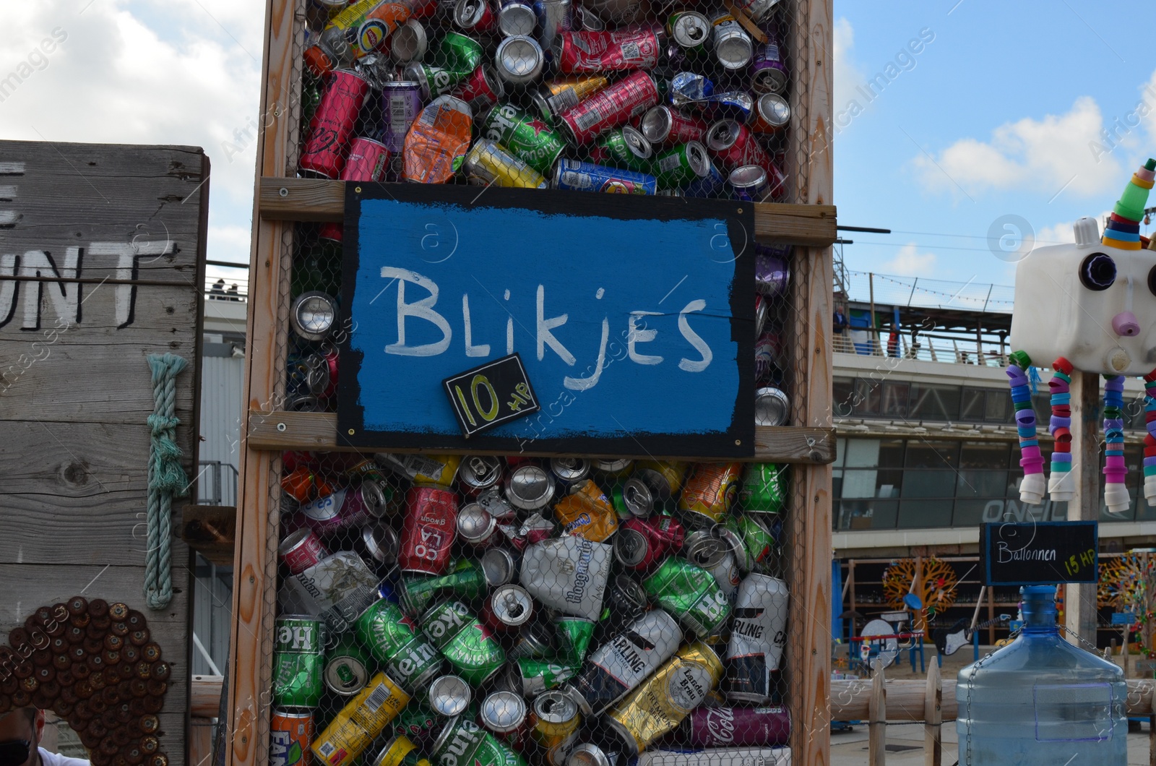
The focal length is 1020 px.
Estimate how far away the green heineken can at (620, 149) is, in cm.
256.4
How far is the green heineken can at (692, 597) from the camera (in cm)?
241.0
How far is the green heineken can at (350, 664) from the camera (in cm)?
233.0
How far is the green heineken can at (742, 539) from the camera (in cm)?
250.6
